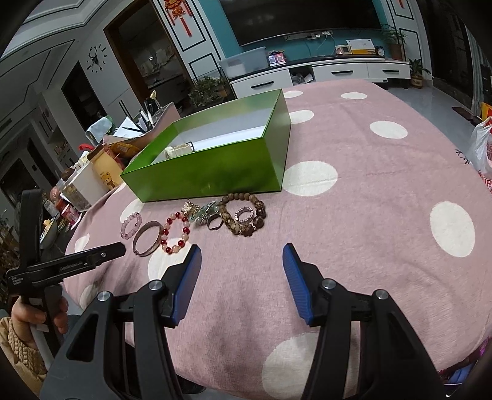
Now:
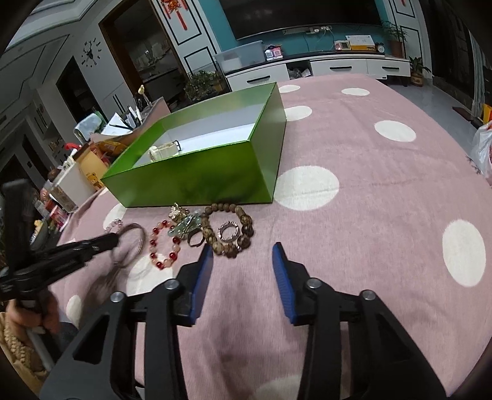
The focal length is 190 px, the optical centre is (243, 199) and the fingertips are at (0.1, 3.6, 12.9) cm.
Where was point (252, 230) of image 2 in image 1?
[265, 212]
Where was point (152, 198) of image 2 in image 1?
[169, 192]
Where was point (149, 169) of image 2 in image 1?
[165, 166]
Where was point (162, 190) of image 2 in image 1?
[179, 184]
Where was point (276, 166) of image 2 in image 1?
[284, 161]
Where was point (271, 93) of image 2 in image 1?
[277, 98]
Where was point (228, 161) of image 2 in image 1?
[241, 157]
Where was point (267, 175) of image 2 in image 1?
[277, 168]
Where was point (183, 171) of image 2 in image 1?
[198, 167]
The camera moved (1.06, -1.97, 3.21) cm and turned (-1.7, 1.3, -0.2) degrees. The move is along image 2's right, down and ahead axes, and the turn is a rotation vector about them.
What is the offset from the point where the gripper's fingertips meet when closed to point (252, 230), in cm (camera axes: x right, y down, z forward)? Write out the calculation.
Match in image 1: (265, 212)
Lens distortion: small
Without the rotation = (265, 212) rotated by (1.7, -1.3, 0.2) degrees = (261, 206)
Shift in y = 206 - 230 = -24 px
Pixels from centre = 206 - 199 = 7 px
Depth = (focal length * move down - pixels from centre * move ahead) / shift = (190 * (-1.97) - 7 * 3.21) / (-24) = (-374.3 - 22.47) / (-24) = -396.77 / (-24) = 16.5 cm
Right of the camera = (x - centre x) * depth / focal length = (252 - 243) * 16.5 / 190 = 0.8 cm
Down from the camera = (y - centre y) * depth / focal length = (230 - 199) * 16.5 / 190 = 2.7 cm
From the fingertips = (right, down, depth) - fingertips = (0.8, 2.7, 16.5) - (0.1, 3.6, 12.9) = (0.7, -0.9, 3.6) cm
Between the fingers? no
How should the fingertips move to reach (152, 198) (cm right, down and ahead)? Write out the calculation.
Match in image 1: (169, 192)
Lens distortion: too large to triangulate
Estimated depth ~ 24.4 cm
Right of the camera ~ -12.7 cm
Down from the camera ~ -0.2 cm
From the fingertips = (right, down, depth) - fingertips = (-12.7, -0.2, 24.4) - (0.1, 3.6, 12.9) = (-12.8, -3.8, 11.5) cm
Between the fingers? no
